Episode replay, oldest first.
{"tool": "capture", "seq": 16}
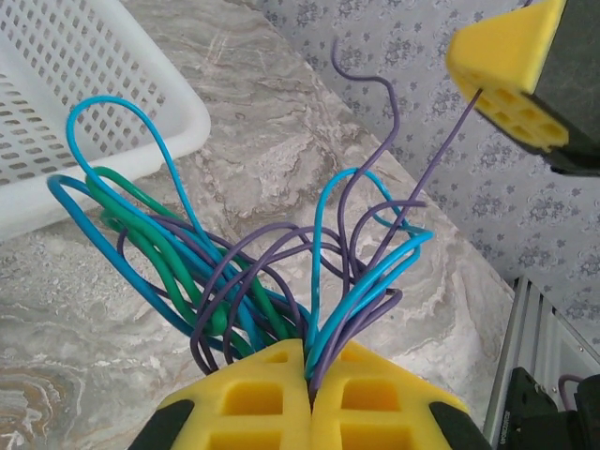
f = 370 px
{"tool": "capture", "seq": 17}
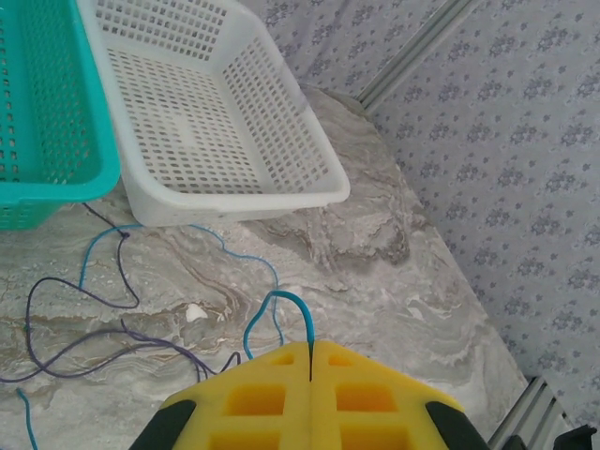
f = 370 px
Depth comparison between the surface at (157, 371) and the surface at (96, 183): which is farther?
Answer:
surface at (157, 371)
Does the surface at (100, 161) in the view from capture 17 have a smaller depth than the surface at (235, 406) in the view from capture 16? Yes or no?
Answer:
No.
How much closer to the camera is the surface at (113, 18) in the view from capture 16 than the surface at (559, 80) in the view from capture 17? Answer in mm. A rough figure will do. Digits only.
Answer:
416
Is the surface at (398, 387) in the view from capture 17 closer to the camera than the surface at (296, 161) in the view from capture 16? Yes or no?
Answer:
Yes.
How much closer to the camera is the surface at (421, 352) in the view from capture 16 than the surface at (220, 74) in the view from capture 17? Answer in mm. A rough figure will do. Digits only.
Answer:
180
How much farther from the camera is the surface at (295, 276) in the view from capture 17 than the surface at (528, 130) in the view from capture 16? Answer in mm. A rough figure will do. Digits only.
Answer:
305
